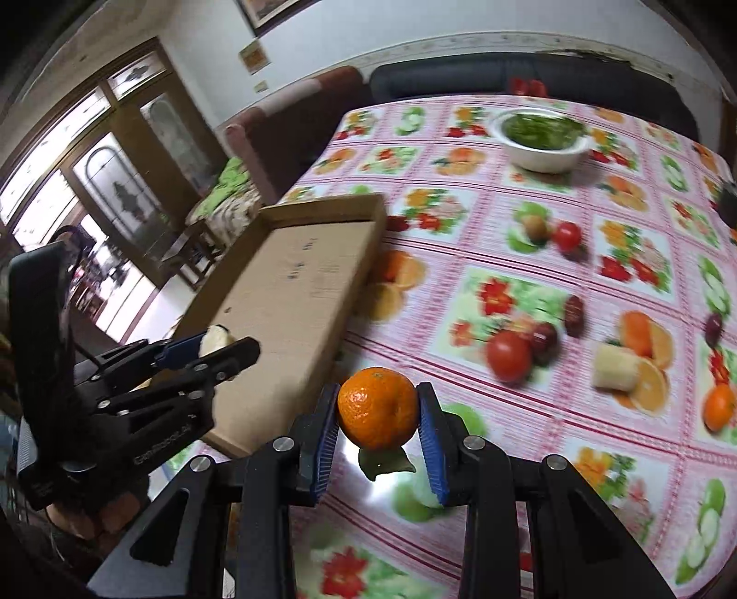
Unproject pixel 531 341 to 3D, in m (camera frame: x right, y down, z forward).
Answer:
(0.106, 0.017, 0.173)

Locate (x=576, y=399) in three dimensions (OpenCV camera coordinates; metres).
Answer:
(0.139, 0.057, 0.154)

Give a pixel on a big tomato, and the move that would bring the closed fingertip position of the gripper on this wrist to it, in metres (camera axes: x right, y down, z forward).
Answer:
[509, 355], offset (0.084, -0.012, 0.037)

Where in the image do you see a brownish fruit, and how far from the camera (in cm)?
(536, 226), 23.0 cm

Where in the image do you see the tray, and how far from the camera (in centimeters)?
[295, 295], 29.2 centimeters

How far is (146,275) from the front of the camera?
2234 millimetres

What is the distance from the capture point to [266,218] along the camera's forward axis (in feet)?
1.25

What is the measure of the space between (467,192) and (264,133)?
123.3 centimetres

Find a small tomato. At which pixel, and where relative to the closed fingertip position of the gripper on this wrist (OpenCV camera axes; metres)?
(566, 236), offset (0.170, -0.109, 0.077)

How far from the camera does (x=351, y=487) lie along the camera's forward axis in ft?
0.56

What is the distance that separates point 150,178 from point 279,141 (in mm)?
2035

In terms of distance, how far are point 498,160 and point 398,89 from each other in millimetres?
1343

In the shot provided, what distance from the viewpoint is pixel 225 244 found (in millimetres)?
1834

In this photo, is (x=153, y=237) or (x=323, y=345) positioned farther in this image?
(x=153, y=237)

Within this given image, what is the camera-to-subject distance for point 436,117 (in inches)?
16.37

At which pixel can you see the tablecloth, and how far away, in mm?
(513, 427), 162 mm

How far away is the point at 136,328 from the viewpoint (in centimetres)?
214.7

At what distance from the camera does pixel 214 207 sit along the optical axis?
1847mm

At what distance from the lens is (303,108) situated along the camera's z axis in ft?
3.81

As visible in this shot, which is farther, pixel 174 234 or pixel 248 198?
pixel 174 234

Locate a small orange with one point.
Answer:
(718, 408)

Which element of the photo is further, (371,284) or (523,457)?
(371,284)

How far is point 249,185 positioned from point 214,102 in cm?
156.6
